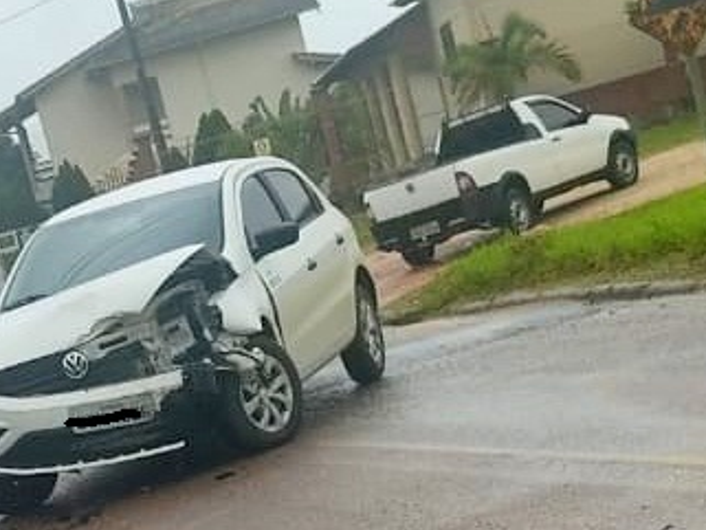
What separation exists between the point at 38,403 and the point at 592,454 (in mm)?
3430

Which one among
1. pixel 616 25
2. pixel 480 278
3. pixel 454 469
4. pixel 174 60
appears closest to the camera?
pixel 454 469

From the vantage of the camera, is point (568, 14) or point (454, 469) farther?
point (568, 14)

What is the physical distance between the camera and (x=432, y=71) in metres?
43.3

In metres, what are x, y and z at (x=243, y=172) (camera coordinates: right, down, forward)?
(-0.81, -0.68, 12.59)

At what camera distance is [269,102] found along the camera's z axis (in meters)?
59.3

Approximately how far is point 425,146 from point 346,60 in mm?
4153

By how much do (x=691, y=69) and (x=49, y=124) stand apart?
46170 millimetres

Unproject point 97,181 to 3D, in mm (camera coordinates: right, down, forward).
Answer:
(-8621, -2854, 57245)

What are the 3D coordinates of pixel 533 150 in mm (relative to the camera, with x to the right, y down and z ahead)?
(2584, -1643, 25285)

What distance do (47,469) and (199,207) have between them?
8.24 ft

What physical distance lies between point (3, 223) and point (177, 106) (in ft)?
34.9

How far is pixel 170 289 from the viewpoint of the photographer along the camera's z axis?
34.6 ft

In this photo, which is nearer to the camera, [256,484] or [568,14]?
[256,484]

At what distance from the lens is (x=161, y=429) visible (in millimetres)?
10165

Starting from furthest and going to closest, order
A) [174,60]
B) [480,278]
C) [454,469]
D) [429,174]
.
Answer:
[174,60] → [429,174] → [480,278] → [454,469]

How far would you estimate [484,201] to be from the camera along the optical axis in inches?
954

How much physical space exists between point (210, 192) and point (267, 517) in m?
3.74

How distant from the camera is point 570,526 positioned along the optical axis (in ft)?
24.0

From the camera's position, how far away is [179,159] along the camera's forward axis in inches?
1822

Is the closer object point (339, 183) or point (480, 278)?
point (480, 278)

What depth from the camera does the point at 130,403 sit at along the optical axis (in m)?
10.1

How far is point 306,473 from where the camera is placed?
9953 mm
